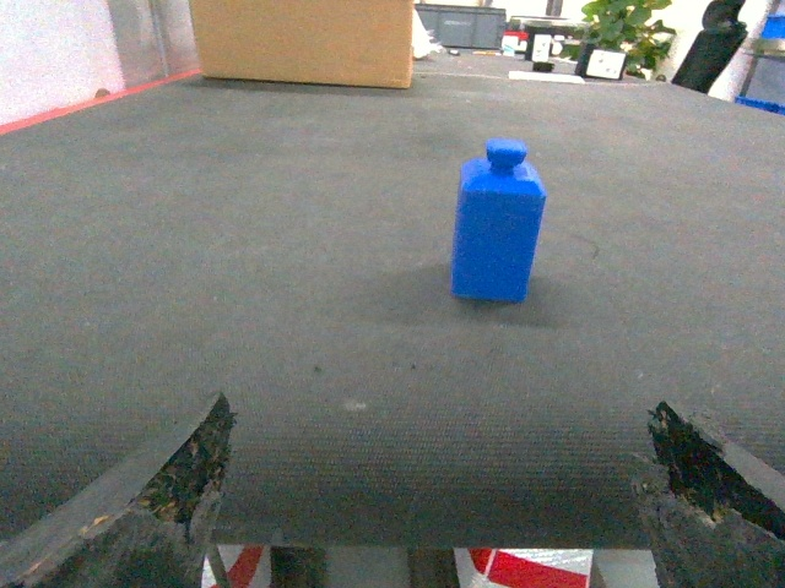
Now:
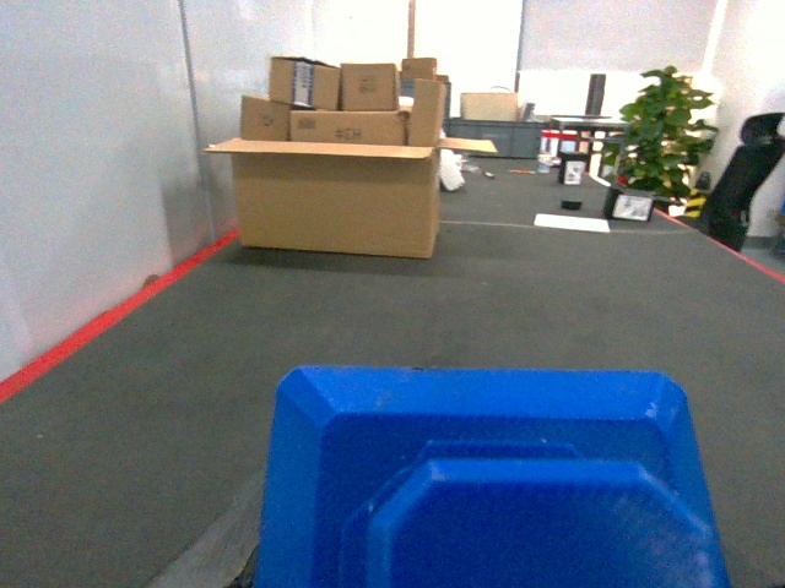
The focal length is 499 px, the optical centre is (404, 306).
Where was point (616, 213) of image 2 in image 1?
[589, 71]
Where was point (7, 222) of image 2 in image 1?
out of view
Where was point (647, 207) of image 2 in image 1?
[619, 64]
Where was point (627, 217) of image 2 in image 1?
[600, 75]
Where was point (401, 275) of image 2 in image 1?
[381, 96]
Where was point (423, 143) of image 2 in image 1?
out of view
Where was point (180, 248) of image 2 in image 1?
[134, 68]
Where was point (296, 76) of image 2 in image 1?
out of view
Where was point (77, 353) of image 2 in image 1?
[32, 126]
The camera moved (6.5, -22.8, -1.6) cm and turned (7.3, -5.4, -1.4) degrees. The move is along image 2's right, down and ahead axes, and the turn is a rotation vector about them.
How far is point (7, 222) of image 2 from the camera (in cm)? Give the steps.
Same point in image 1: out of view, so can't triangulate
Depth by eye ≈ 66.8 cm
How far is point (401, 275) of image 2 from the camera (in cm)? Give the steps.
Same point in image 1: (381, 96)
Lens distortion: small
Corrected for the turn = (381, 96) rotated by (-7.3, 5.4, 1.4) degrees = (432, 167)
Disparity in y = 167 - 275 = -108 px
Pixels from centre = 167 - 306 = -139 px
Depth = (focal length × move down - pixels from centre × move ahead) / disparity = (499 × (-22.8) - (-139) × (-1.6)) / (-108) = (-11377.2 - 222.4) / (-108) = -11599.6 / (-108) = 107.4 cm
